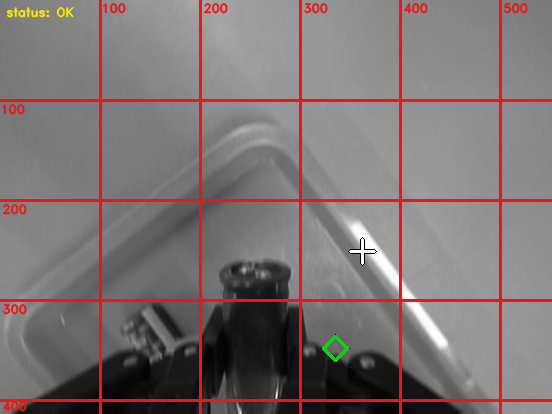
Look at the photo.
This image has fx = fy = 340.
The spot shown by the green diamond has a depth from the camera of 15.9 centimeters.
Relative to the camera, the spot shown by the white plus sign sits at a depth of 23.1 centimeters.
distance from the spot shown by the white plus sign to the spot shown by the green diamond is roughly 8.7 centimeters
